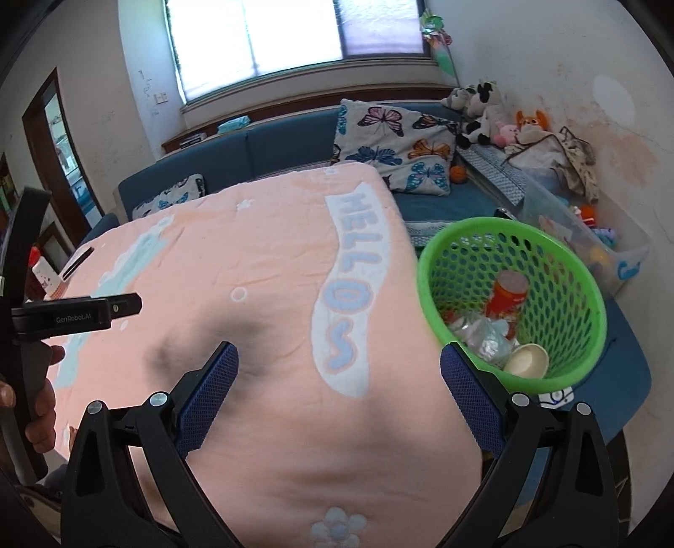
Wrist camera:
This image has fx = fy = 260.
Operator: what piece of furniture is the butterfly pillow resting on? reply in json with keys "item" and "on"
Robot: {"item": "butterfly pillow", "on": "blue sofa"}
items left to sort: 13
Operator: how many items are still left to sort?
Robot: 13 items
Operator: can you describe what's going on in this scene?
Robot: a gripper is held over a surface covered with a peach cloth that has white and blue designs on it, and a green plastic basket with a few items inside sits on the right. behind it there's a blue sofa with butterfly pillows under a bright window. stuffed toys and a clear plastic bin are over by the wall on the right.
Operator: What's the camera's distance to the spot at [476, 97] in metres? Roughly is fine.
Robot: Around 0.91 m
Operator: Judging from the image, how far is the spot near [508, 295] from the cream cup near [527, 361] in metres? Roughly is fine.
Robot: Around 0.10 m
Operator: Is it the case that the spot near [508, 295] is closer to the camera than the spot at [256, 477]? True or false?
Robot: False
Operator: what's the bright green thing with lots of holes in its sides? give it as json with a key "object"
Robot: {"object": "plastic basket"}
